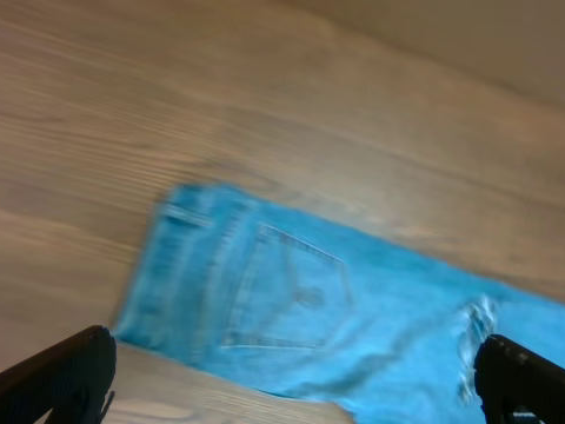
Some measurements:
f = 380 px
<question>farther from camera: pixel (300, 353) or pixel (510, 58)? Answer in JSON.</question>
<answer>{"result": "pixel (510, 58)"}</answer>
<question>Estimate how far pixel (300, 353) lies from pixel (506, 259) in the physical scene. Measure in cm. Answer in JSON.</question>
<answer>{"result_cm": 31.9}</answer>
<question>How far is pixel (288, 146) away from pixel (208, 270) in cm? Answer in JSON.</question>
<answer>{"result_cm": 18.9}</answer>
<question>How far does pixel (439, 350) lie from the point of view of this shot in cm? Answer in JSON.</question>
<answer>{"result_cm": 48.9}</answer>
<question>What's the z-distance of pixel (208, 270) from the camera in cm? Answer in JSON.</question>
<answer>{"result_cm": 46.5}</answer>
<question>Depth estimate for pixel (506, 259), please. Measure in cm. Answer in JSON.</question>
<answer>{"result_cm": 52.5}</answer>
